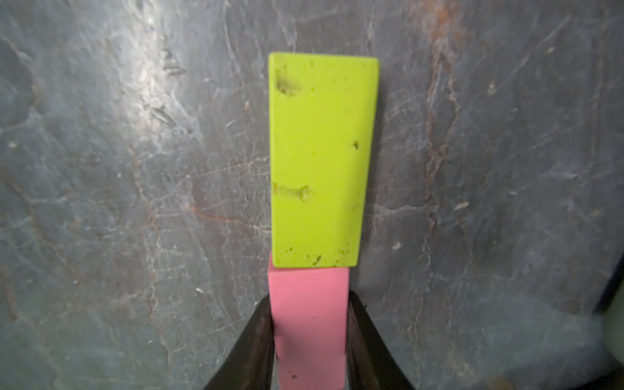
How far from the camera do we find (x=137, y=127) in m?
0.072

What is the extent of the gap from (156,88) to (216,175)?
31 millimetres

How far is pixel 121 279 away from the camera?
0.292ft

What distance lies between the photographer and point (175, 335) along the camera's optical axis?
99 millimetres

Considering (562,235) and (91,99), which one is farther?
(562,235)

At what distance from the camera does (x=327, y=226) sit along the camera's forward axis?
71 millimetres

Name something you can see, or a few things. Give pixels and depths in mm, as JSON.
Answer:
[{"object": "green block", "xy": [320, 159], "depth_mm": 64}, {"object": "pink block", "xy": [308, 337], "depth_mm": 85}]

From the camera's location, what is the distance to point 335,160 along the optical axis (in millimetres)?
64

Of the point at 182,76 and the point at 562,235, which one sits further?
the point at 562,235

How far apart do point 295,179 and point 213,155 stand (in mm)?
33

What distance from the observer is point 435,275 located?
3.90 inches

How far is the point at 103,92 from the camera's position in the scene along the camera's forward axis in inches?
2.69

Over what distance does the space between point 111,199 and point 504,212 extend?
0.155m

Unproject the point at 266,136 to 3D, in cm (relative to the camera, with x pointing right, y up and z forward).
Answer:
(-1.4, 1.7, 7.5)

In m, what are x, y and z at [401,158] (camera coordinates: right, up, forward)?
(0.035, 0.011, 0.081)

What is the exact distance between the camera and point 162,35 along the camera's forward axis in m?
0.065

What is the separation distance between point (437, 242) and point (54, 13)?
0.488ft
